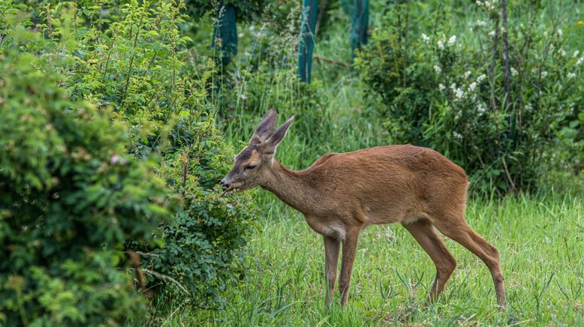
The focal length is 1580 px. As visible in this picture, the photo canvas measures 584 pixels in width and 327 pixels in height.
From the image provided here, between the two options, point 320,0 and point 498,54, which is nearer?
point 498,54

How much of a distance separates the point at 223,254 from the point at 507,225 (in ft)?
17.5

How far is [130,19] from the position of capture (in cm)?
1087

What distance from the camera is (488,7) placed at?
16.5 metres

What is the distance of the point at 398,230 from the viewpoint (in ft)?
49.0

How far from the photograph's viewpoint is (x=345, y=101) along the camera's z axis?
2072 centimetres

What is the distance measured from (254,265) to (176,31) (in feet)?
7.08

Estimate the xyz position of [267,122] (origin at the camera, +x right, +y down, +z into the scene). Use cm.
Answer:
(-19, -32, 1222)

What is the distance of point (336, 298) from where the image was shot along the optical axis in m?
11.4

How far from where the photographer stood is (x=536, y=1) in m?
16.5

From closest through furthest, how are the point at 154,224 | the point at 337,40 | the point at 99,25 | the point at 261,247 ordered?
1. the point at 154,224
2. the point at 261,247
3. the point at 99,25
4. the point at 337,40

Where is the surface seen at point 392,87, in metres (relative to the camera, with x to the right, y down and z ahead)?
(1.14, -0.86, 17.81)

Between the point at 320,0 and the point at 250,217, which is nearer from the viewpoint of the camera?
the point at 250,217

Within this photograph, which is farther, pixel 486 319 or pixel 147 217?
pixel 486 319

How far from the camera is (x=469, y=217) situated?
50.1ft

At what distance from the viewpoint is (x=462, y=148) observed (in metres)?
17.0

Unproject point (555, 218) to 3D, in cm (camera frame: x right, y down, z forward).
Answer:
(252, 53, 1508)

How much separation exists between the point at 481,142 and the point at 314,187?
16.7 feet

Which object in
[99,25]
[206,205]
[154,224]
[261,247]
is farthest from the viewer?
[99,25]

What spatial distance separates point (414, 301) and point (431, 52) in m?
6.51

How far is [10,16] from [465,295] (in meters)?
4.20

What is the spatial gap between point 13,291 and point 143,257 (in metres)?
3.35

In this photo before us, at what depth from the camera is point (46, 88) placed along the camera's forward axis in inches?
240
